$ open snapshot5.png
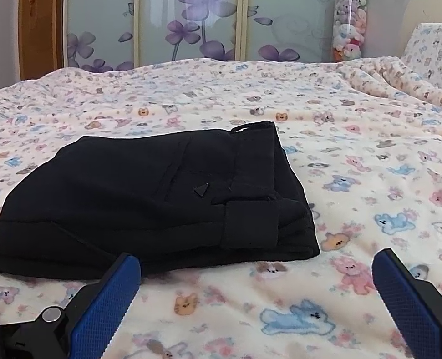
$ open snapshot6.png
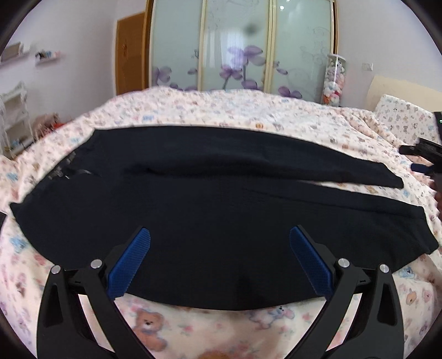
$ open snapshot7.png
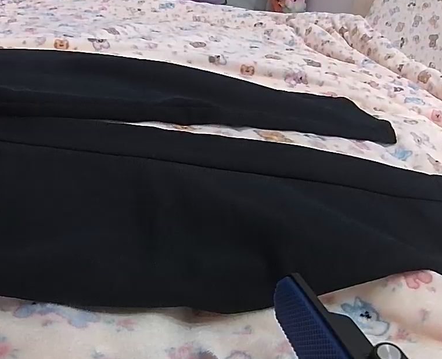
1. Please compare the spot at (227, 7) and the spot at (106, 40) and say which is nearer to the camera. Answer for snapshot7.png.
spot at (106, 40)
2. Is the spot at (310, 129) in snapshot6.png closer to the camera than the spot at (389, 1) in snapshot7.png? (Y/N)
Y
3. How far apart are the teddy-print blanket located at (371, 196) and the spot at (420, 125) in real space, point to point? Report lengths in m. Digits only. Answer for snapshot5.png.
0.325
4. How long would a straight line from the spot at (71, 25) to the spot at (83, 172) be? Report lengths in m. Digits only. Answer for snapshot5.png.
2.404
